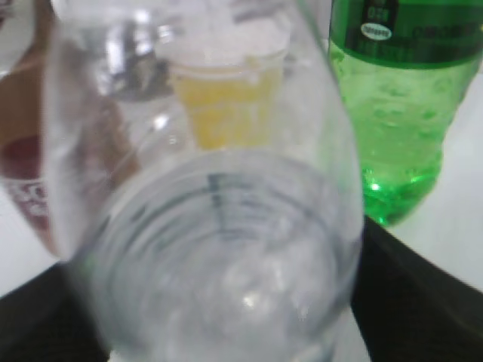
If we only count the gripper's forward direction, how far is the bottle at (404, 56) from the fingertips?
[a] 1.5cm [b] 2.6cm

[b] 2.6cm

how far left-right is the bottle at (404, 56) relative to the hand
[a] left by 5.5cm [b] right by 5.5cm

[b] right by 5.5cm

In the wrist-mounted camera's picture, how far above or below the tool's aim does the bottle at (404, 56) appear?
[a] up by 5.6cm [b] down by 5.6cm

[a] up by 5.6cm

